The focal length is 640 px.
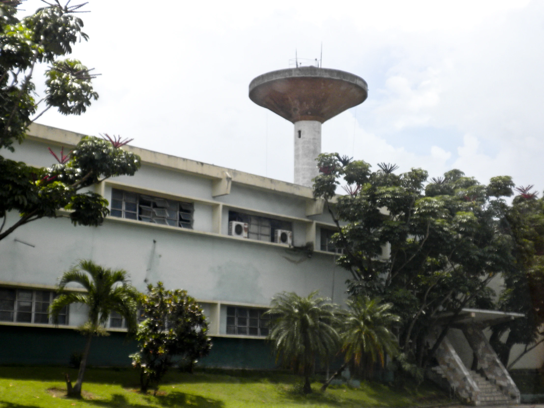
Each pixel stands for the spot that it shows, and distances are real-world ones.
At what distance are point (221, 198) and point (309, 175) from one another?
10432 millimetres

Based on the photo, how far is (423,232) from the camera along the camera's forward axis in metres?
23.4

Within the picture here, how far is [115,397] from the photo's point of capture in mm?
16234

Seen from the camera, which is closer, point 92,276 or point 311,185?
point 92,276

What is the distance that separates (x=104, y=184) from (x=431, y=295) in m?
13.2

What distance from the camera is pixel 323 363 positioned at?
19984 millimetres

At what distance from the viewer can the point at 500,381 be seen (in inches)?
1043

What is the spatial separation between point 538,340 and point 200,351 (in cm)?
2345

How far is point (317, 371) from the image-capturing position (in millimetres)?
25141

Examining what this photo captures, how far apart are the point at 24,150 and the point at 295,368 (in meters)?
10.4

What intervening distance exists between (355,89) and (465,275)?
38.6 ft

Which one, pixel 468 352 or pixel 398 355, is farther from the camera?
pixel 468 352

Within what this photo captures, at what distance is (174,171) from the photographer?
22.4 meters

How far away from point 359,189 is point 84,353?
486 inches

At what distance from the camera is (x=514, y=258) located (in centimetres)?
2530

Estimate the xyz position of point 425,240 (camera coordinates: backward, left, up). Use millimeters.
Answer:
(-23766, -5696, -1349)

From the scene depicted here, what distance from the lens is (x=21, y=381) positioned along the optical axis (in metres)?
15.9

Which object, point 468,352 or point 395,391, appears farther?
point 468,352

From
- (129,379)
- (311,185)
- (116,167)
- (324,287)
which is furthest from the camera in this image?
(311,185)

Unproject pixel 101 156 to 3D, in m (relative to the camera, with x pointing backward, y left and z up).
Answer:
(-15.27, 4.06, 1.12)

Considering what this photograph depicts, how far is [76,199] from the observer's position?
50.6ft

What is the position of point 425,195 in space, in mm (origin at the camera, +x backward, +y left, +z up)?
(-25719, -6154, 339)

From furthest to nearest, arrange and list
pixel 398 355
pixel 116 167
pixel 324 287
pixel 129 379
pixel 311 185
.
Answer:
pixel 311 185
pixel 324 287
pixel 398 355
pixel 129 379
pixel 116 167
